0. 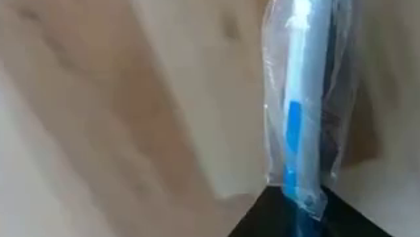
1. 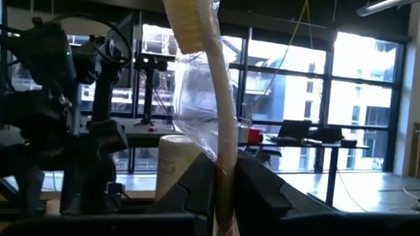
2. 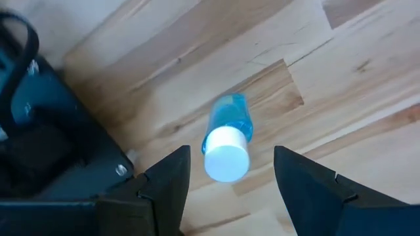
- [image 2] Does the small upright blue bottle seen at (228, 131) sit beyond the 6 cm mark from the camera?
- Yes.
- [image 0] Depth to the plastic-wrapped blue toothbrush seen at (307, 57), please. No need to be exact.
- 7 cm.
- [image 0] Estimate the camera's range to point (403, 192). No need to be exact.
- 8 cm.
